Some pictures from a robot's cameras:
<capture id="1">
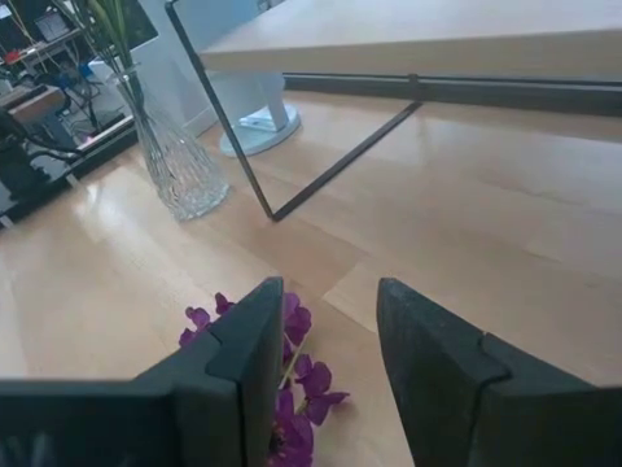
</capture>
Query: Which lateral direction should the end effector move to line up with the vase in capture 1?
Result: Left.
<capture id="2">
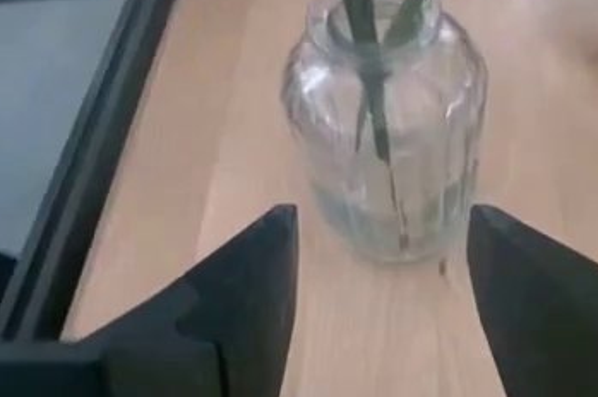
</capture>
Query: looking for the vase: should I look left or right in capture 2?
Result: Right.
